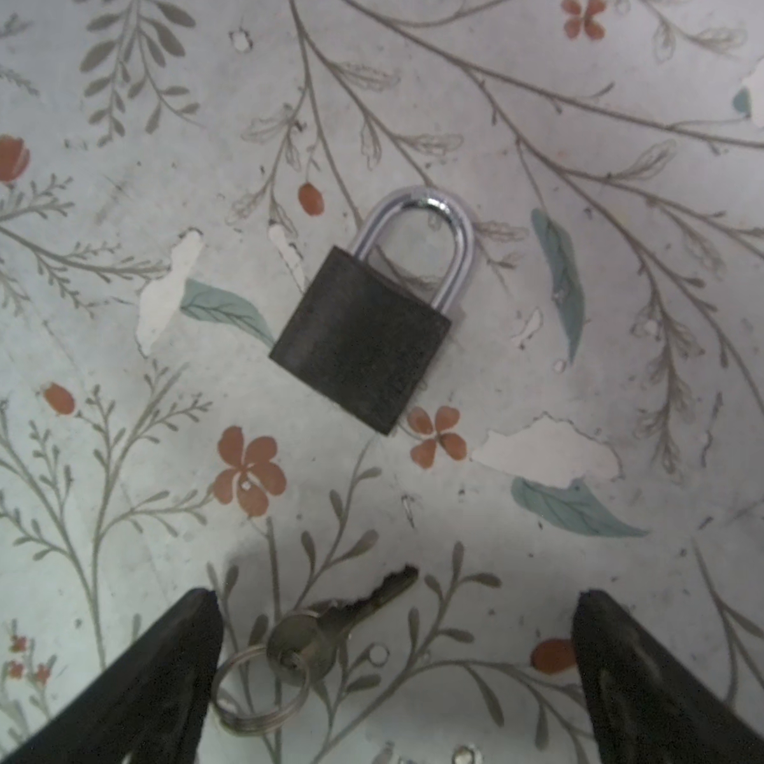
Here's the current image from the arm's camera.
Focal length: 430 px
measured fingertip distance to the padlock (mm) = 58
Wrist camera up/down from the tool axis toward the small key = down
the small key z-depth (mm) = 101
